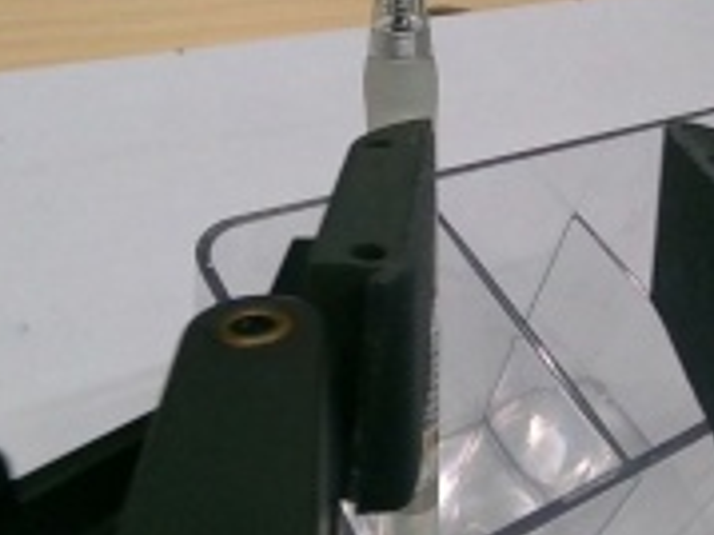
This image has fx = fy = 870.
(1) Tell me the distance from the viewpoint to the spot at (x=464, y=509).
Solution: About 8.6 inches from the camera.
(2) What depth would a depth sensor at the camera report for the spot at (x=492, y=125)?
Solution: About 13.3 inches.
(3) Check the photo: how much farther is the spot at (x=508, y=65) than the spot at (x=153, y=313)?
Solution: Around 4.5 inches, I think.
(4) I need the depth offset of the spot at (x=193, y=237) relative to the spot at (x=556, y=189), please.
Solution: Looks like 3.8 inches.
(5) Find the distance between the spot at (x=85, y=37) and the camera.
Solution: Maybe 14.4 inches.
